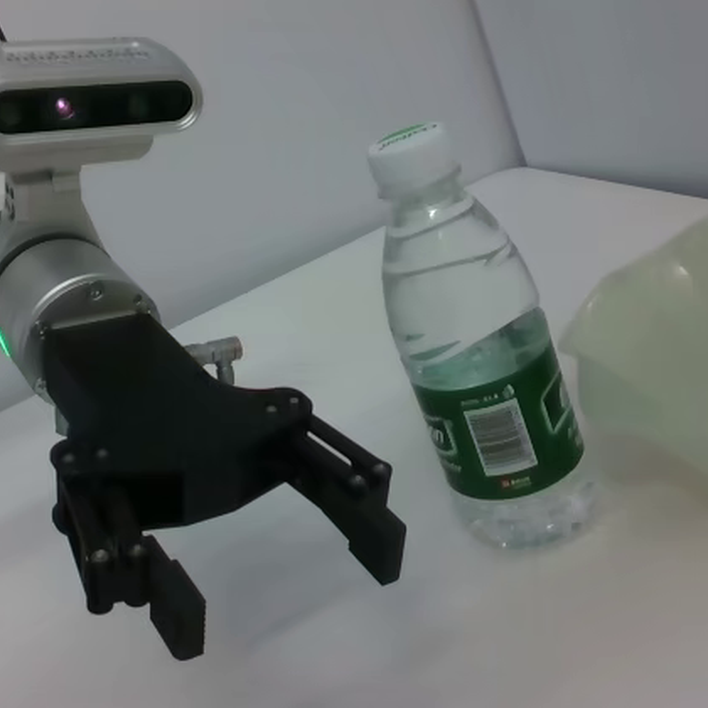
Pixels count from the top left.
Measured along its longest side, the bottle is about 17.8 centimeters.
